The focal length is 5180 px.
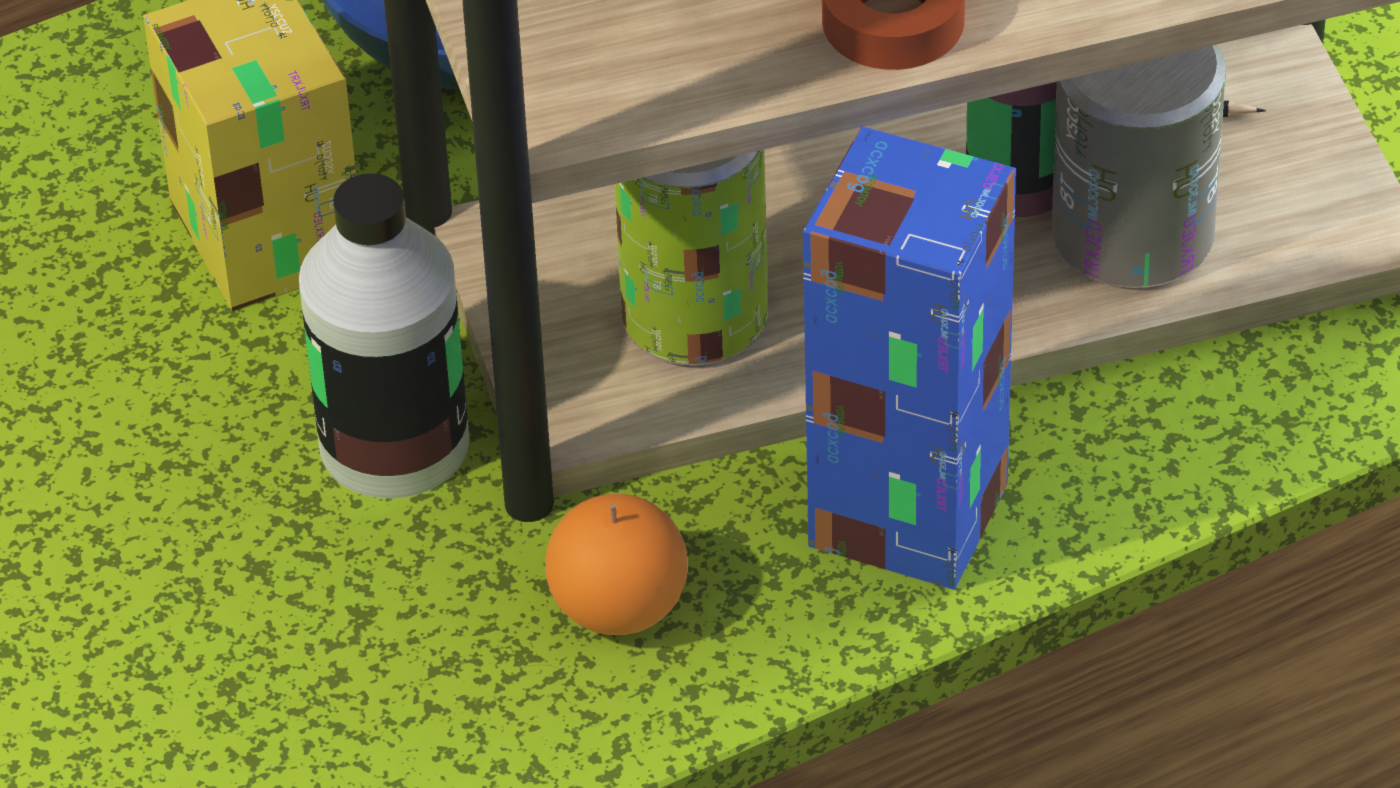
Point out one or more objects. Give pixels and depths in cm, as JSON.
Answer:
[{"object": "bottle", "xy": [384, 346], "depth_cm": 221.7}, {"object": "box", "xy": [908, 355], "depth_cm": 214.6}]

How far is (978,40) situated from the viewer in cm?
218.4

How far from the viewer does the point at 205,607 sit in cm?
225.1

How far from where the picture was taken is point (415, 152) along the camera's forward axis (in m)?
2.341

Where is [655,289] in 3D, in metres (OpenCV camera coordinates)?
(-0.020, -0.046, 2.280)

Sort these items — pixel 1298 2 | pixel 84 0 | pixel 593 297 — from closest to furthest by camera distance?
pixel 1298 2
pixel 593 297
pixel 84 0

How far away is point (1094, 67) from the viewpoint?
2.191 meters

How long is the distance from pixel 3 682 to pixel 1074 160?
0.522 metres

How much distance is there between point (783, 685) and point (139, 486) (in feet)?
1.012

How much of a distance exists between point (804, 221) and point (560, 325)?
0.417 ft

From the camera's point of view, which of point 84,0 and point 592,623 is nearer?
point 592,623

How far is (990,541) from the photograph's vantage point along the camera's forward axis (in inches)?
89.15

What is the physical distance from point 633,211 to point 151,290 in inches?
10.18

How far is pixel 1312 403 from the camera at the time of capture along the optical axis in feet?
7.590

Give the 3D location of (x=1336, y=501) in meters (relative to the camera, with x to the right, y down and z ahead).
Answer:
(0.281, 0.048, 2.291)

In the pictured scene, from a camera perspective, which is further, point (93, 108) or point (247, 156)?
point (93, 108)

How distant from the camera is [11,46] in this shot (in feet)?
8.171

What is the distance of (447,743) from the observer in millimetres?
2197
